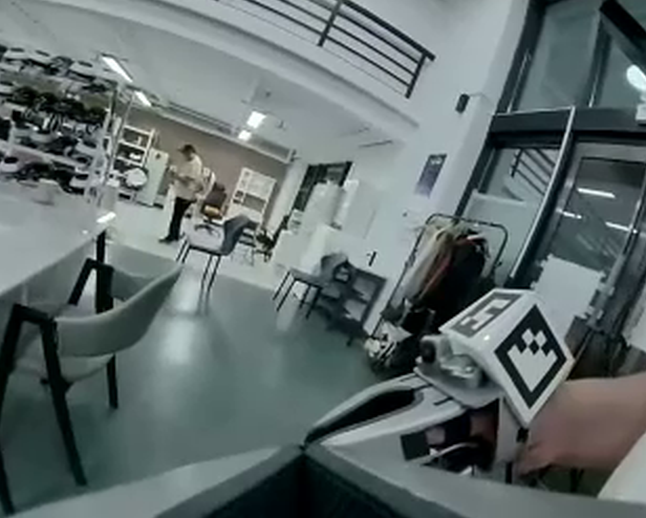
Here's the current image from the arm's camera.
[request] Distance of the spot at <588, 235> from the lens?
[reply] 185.1 centimetres
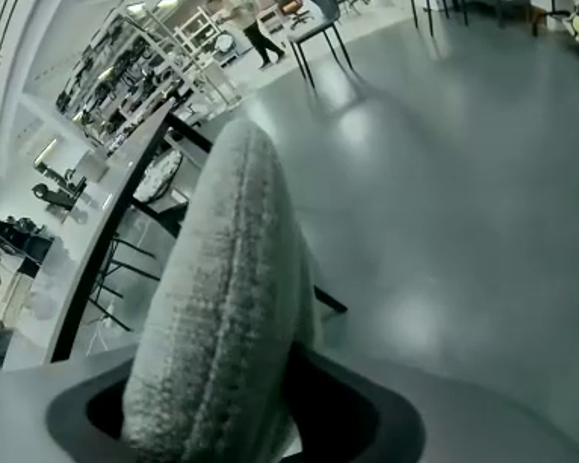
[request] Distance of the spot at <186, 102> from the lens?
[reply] 233.2 centimetres
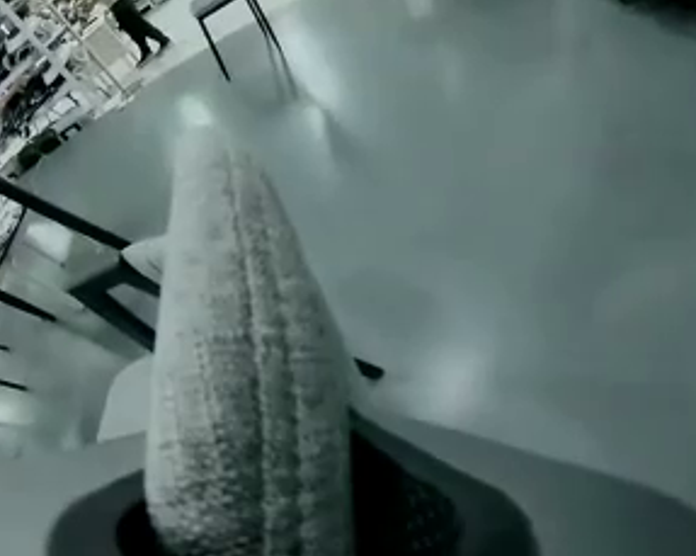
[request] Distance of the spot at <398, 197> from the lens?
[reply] 105.5 centimetres
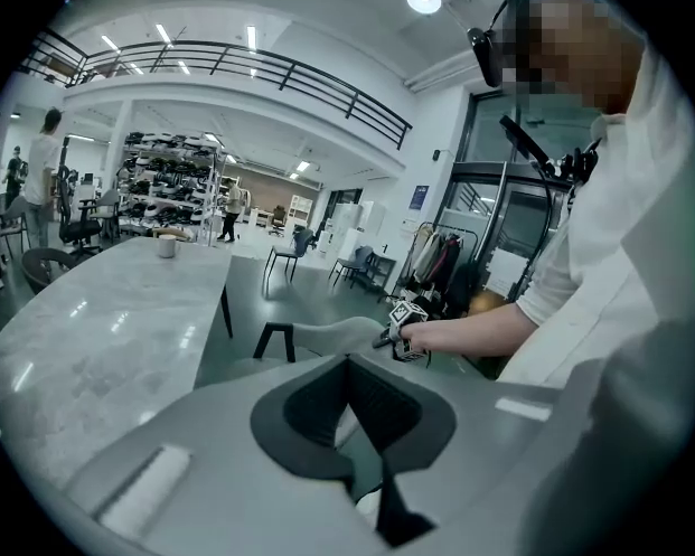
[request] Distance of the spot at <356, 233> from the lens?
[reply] 328.7 centimetres
